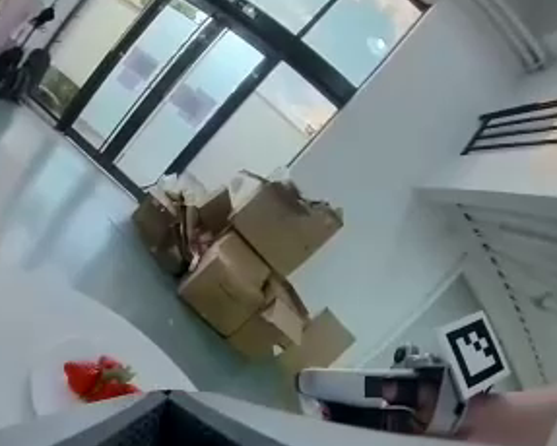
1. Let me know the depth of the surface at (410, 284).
Its depth is about 3.81 meters.
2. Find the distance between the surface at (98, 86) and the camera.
Somewhere near 3.15 meters.
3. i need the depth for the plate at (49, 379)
Somewhere near 0.19 meters.
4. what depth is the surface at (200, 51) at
I'd say 3.35 meters.
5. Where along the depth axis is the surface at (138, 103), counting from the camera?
3.28 meters.
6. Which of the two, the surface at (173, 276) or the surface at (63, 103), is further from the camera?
The surface at (63, 103) lies farther out.
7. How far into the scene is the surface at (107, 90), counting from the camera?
About 3.20 meters.
